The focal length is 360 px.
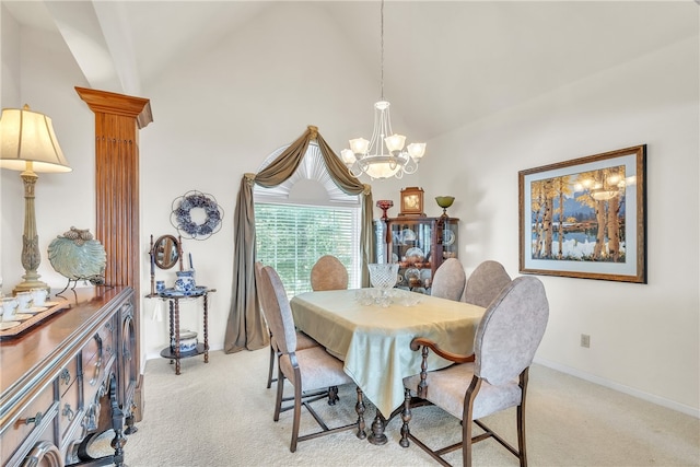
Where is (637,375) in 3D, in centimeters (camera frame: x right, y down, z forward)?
(238, 118, 295)

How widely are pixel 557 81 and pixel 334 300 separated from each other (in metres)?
3.06

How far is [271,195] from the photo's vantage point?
14.9 feet

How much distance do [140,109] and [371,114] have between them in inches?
128

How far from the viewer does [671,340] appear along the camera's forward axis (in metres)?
2.77

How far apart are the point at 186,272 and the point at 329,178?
219cm

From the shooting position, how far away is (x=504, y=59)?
12.0 feet

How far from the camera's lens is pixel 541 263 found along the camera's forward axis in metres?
3.72

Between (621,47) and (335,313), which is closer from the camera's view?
(335,313)

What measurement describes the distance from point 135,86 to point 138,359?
2.30 m

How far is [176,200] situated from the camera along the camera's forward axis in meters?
3.89

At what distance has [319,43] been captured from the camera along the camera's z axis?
4617 millimetres

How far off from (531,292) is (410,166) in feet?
12.4

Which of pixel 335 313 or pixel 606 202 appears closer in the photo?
pixel 335 313

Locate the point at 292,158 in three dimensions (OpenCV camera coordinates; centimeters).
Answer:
(-71, -94, 441)

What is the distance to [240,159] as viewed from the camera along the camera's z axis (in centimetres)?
423

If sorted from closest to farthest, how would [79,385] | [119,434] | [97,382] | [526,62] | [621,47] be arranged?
[79,385], [97,382], [119,434], [621,47], [526,62]

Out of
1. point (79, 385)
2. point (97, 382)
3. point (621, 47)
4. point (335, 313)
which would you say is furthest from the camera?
point (621, 47)

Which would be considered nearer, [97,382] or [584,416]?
[97,382]

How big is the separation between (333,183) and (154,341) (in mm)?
2842

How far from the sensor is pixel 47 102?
7.75ft

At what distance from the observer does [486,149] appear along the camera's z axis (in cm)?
437

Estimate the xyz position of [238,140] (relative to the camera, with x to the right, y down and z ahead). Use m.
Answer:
(-1.32, -1.11, 4.23)
